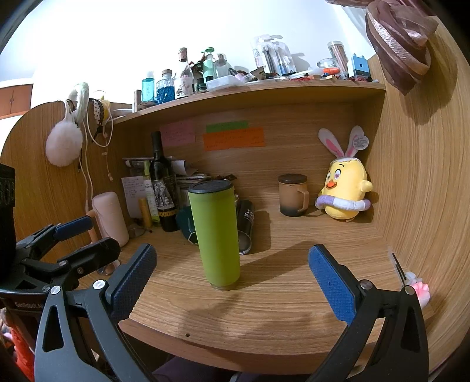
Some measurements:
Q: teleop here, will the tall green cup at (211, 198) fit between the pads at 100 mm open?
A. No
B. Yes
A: B.
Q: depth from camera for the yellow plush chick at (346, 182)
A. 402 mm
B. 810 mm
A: A.
